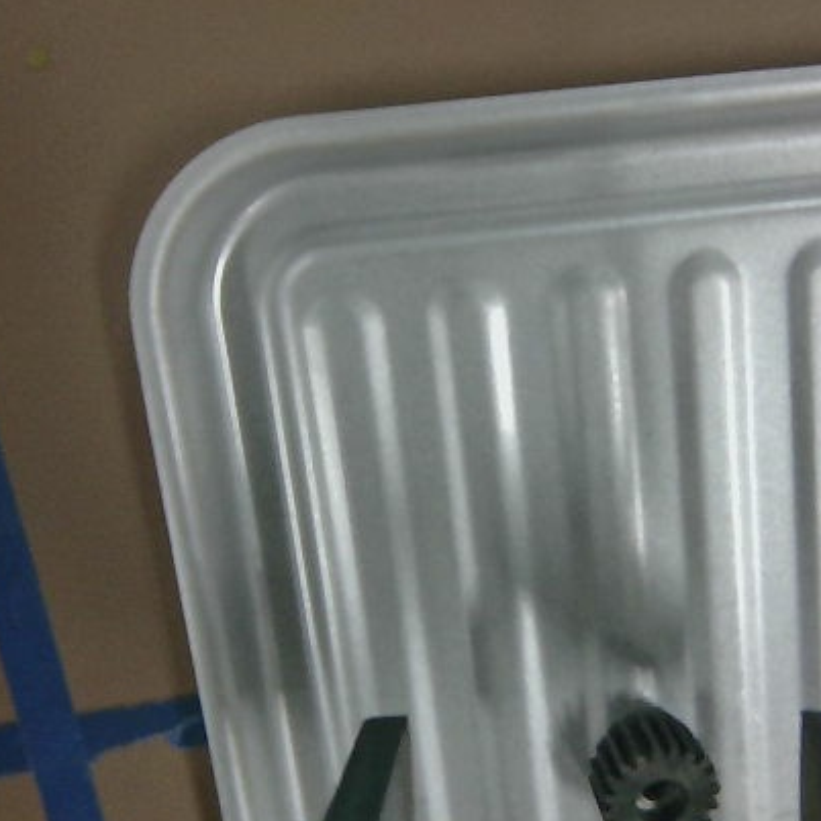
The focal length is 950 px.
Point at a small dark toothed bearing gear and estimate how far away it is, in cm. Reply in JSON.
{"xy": [654, 783], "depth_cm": 16.9}
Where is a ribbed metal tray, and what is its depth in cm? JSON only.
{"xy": [736, 401], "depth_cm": 16.6}
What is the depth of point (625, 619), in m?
0.173
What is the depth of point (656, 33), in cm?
15.3
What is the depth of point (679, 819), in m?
0.167
